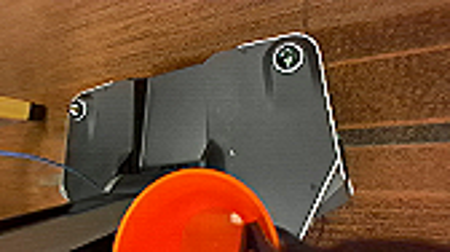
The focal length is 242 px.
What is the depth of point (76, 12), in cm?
110.4
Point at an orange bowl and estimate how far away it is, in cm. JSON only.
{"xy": [191, 215], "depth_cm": 17.2}
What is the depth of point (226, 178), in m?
0.144
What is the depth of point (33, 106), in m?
1.060
